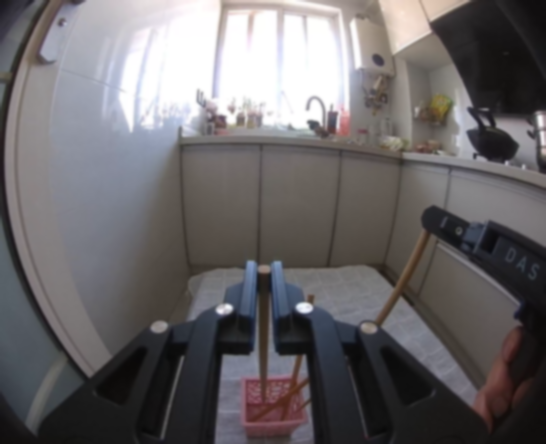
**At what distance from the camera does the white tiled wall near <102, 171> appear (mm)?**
353 millimetres.

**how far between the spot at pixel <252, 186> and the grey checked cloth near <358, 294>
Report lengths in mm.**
642 millimetres.

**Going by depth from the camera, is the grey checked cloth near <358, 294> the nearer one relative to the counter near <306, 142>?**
Yes.

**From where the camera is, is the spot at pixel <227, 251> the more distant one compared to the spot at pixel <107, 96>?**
Yes.

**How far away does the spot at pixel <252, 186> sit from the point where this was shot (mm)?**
953 millimetres.

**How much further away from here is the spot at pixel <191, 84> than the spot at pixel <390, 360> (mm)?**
779 millimetres.

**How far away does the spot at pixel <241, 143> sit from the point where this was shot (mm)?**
900 millimetres.

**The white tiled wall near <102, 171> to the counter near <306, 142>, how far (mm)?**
804 millimetres.

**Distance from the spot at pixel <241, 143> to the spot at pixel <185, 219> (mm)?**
425 millimetres.

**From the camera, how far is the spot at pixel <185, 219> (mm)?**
953 millimetres.

